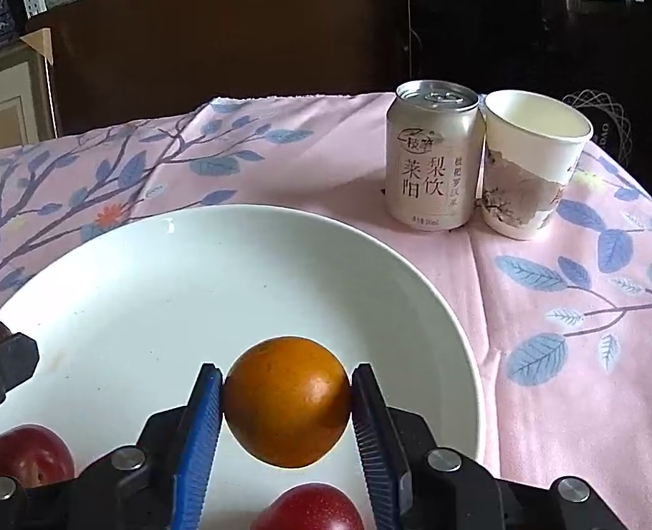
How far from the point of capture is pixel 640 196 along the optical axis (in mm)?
305

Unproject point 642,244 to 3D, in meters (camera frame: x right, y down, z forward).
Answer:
(0.230, -0.015, 0.259)

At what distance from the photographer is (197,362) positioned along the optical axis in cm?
21.8

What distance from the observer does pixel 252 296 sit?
9.85 inches

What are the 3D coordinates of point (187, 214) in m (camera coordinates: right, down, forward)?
(-0.087, -0.032, 0.268)

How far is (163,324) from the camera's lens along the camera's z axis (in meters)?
0.24

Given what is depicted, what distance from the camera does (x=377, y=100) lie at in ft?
1.49

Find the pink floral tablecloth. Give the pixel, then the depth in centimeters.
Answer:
(644, 351), 20.0 centimeters

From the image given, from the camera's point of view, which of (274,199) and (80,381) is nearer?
(80,381)

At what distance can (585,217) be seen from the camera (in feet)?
0.95

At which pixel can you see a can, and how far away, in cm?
(434,157), 25.9 cm

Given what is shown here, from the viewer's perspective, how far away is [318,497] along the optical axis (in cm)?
13.1

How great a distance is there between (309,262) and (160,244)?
0.313 ft

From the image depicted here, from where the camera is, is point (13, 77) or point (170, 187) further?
point (13, 77)

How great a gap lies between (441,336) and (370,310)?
0.04 metres

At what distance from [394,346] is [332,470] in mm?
67

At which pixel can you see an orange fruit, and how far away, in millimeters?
(287, 402), 109 millimeters

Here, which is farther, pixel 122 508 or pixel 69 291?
pixel 69 291

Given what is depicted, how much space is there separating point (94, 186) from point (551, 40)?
0.98 meters

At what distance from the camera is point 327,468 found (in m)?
0.17
